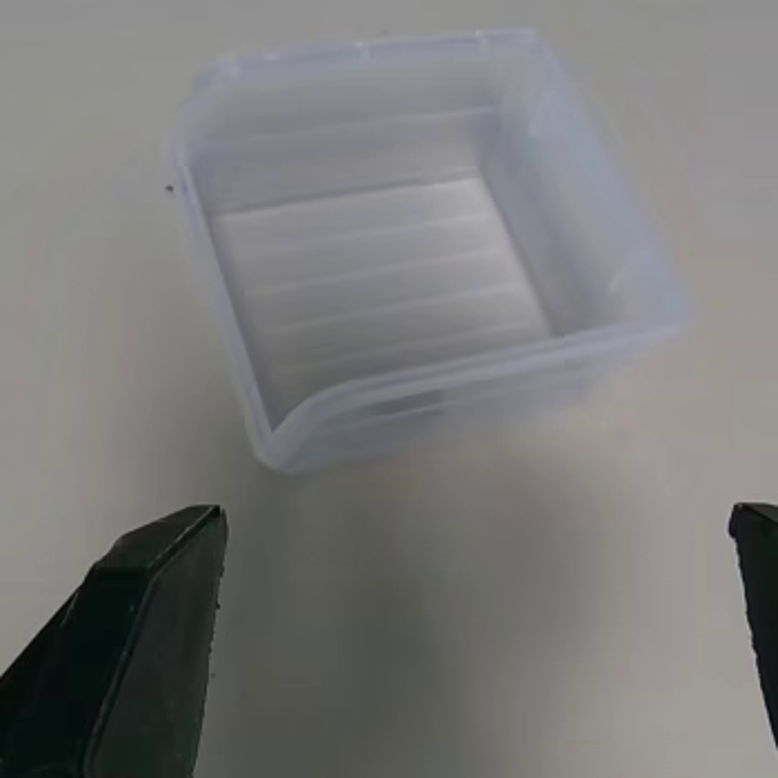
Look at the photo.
Q: is the box over 230mm wide
A: no
